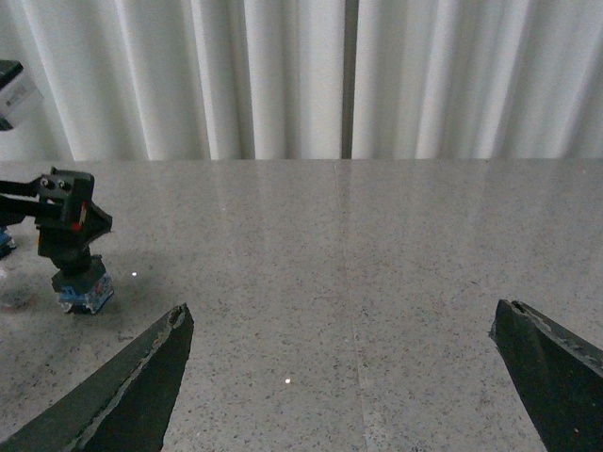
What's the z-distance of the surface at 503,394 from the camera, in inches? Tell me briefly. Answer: From the viewpoint of this photo, the surface at 503,394 is 10.1 in away.
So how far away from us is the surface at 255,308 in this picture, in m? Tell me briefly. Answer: Seen from the camera, the surface at 255,308 lies at a depth of 0.336 m.
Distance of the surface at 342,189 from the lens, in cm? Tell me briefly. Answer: The surface at 342,189 appears at a camera distance of 56.3 cm.
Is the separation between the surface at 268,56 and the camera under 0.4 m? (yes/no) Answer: no
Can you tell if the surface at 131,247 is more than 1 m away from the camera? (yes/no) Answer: no
